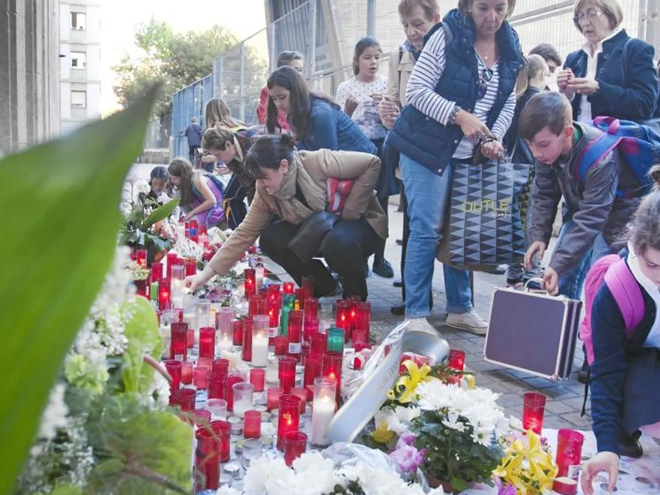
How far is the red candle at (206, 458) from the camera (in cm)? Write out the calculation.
Edge pixels: (207, 427), (207, 489)
Physical span ≈ 17.4 cm
Span in the image = 489 − 427 = 62 px
Focal length ≈ 740 px
Depth = focal length × physical span / span in the image = 740 × 17.4 / 62 = 207.7 cm
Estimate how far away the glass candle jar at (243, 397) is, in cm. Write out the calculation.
Edge pixels: (241, 382), (241, 417)
Physical span ≈ 14.6 cm
Span in the image = 417 − 382 = 35 px
Depth = focal length × physical span / span in the image = 740 × 14.6 / 35 = 308.7 cm
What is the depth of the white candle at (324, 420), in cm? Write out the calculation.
Edge pixels: (324, 396), (321, 445)
Physical span ≈ 18.1 cm
Span in the image = √((324 − 321)² + (445 − 396)²) = 49 px
Depth = focal length × physical span / span in the image = 740 × 18.1 / 49 = 273.3 cm
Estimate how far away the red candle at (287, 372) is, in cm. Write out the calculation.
Edge pixels: (287, 355), (286, 393)
Physical span ≈ 16.6 cm
Span in the image = √((287 − 286)² + (393 − 355)²) = 38 px
Depth = focal length × physical span / span in the image = 740 × 16.6 / 38 = 323.3 cm
